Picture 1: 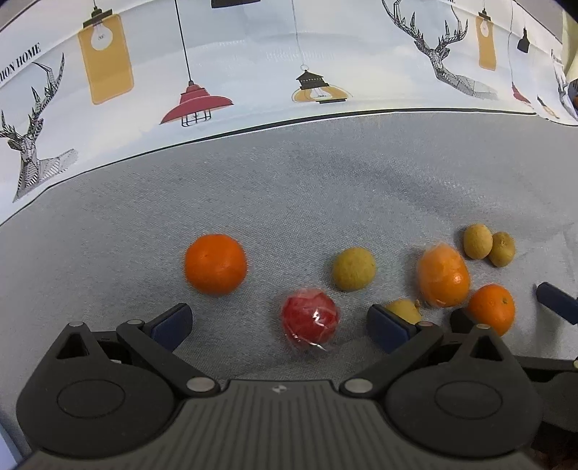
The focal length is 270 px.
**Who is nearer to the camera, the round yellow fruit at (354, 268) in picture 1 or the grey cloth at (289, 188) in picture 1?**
The round yellow fruit.

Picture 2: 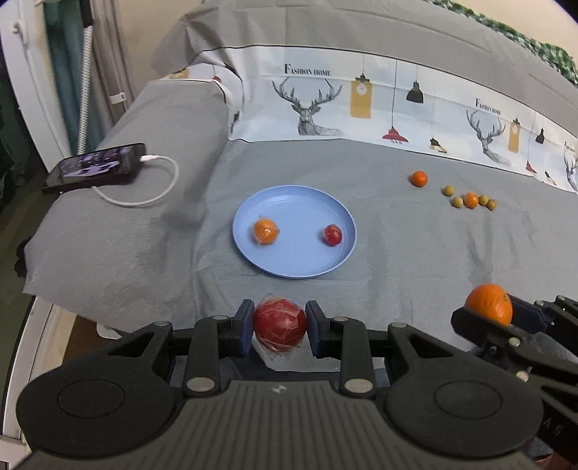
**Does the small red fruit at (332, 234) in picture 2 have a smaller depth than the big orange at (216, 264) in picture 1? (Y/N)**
N.

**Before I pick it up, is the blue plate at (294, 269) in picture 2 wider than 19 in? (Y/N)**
N.

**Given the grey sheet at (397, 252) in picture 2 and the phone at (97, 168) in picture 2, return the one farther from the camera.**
The grey sheet.

